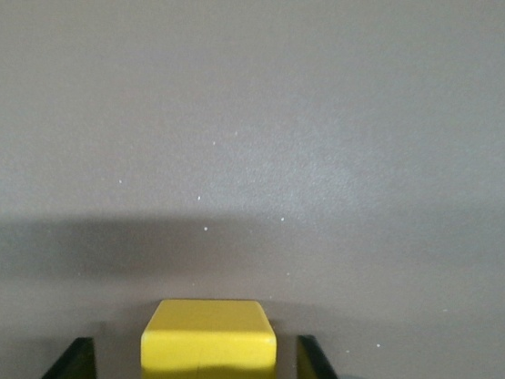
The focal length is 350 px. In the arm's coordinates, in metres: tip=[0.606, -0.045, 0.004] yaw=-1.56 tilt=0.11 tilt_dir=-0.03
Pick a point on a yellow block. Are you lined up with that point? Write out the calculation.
Yellow block: pixel (208, 351)
Where the gripper would land: (196, 348)
Gap right in the picture ≈ 0.007 m
Gap up in the picture ≈ 0.010 m
Picture right, in the arm's axes = (cos(yaw), sin(yaw)) = (cos(-1.56), sin(-1.56)) = (0.011, -1.000)
Picture up, in the arm's axes = (-sin(yaw), cos(yaw)) = (1.000, 0.011)
Move = gap right × picture right + gap up × picture up = 0.007 × (0.011, -1.000) + 0.010 × (1.000, 0.011) = (0.010, -0.007) m
New position = tip + move = (0.606, -0.045) + (0.010, -0.007) = (0.616, -0.052) m
Length of the move = √(0.010² + (-0.007)²) = 0.012 m
Lined up (within 0.02 m)? 0.012 < 0.02, so yes
